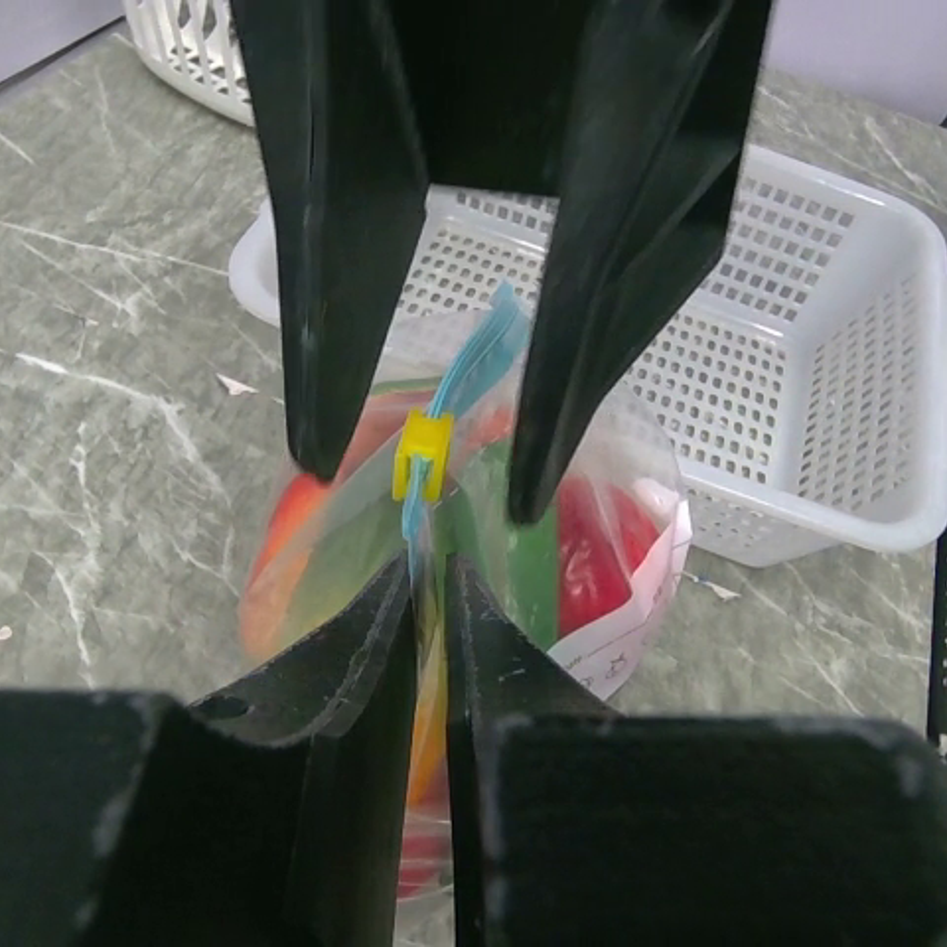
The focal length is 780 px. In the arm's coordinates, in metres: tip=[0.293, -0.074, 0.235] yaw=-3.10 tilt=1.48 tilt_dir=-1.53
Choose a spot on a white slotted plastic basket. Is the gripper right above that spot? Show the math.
White slotted plastic basket: at (801, 379)
Spot straight below the gripper: (395, 810)
Error right in the image ≈ 0.249 m
Error up in the image ≈ 0.274 m
Image right, in the arm's axes = (cos(yaw), sin(yaw)) = (cos(-3.10), sin(-3.10)) = (-0.999, -0.042)
Image up, in the arm's axes = (-sin(yaw), cos(yaw)) = (0.042, -0.999)
Move = error right · image right + error up · image up = 0.249 · (-0.999, -0.042) + 0.274 · (0.042, -0.999) = (-0.237, -0.284) m
New position = tip + move = (0.293, -0.074) + (-0.237, -0.284) = (0.056, -0.358) m
Length of the move = √((-0.237)² + (-0.284)²) = 0.370 m
Lined up (within 0.02 m)? 0.370 ≥ 0.02, so no
